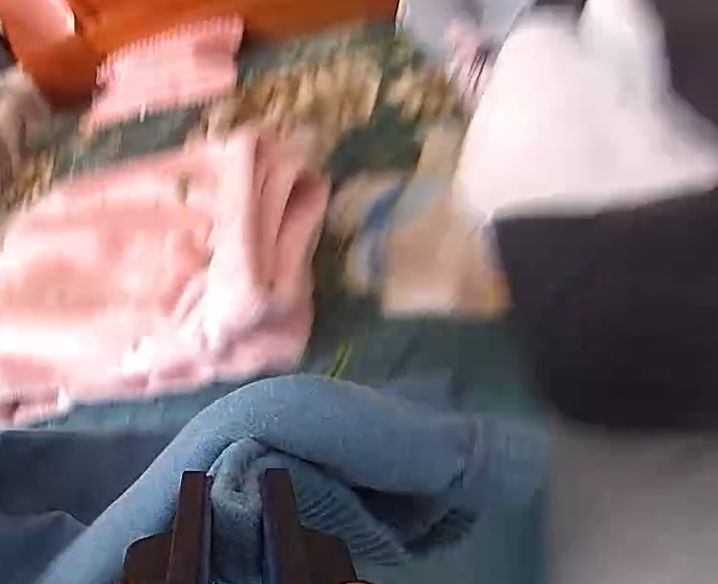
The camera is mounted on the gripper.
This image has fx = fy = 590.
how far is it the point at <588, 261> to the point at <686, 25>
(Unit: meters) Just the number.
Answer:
0.100
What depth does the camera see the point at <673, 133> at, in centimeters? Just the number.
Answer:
18.8
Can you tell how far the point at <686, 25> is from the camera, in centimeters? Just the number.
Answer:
17.4
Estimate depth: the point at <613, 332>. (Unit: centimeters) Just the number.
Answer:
21.3
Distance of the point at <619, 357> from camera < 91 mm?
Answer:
no
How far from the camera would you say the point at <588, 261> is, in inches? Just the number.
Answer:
8.6
